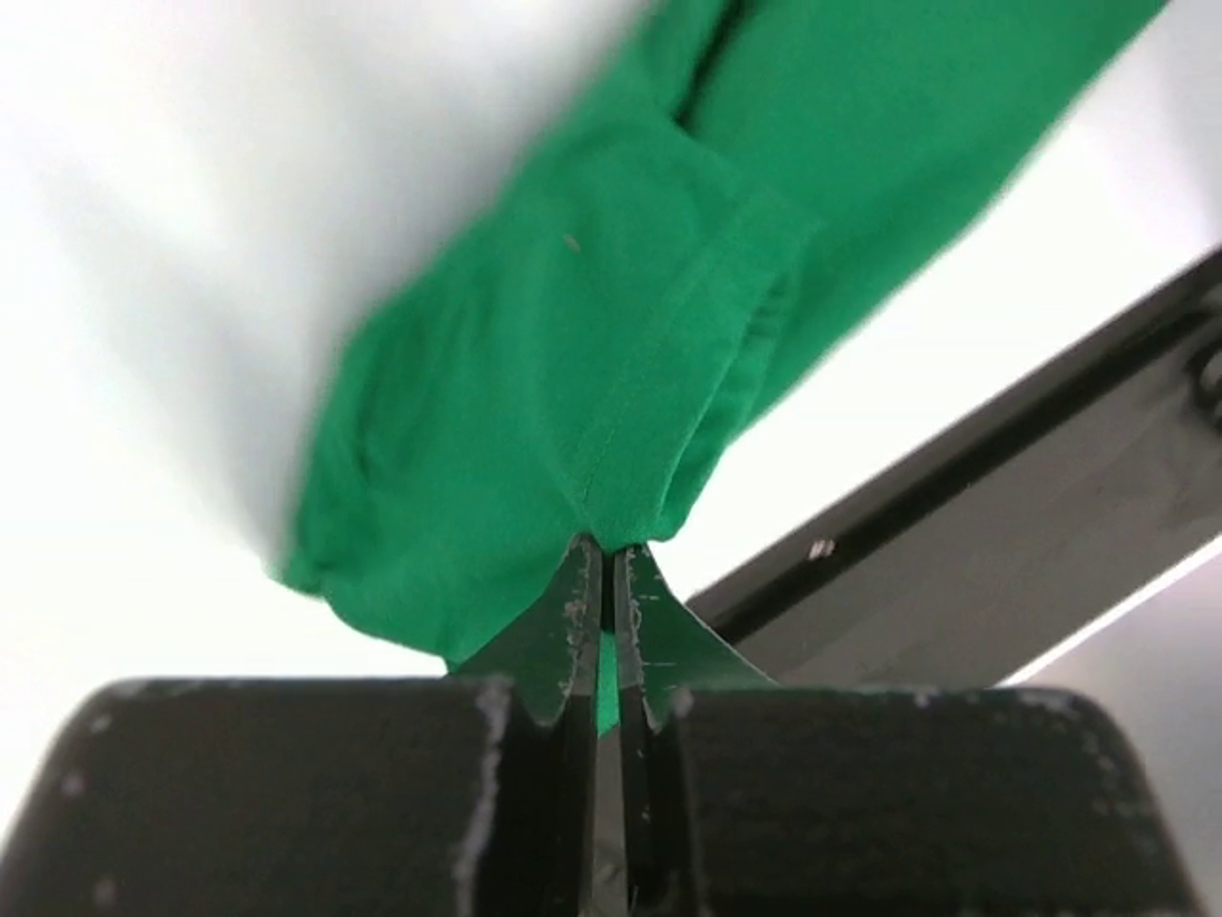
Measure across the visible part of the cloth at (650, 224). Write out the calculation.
True size ≈ 14.8 cm
Endpoints: (552, 131), (805, 372)
Apparent size = √((805 - 552)² + (372 - 131)²) = 349 px
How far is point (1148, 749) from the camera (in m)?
0.463
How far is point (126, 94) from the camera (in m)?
0.277
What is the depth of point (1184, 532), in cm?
41.6
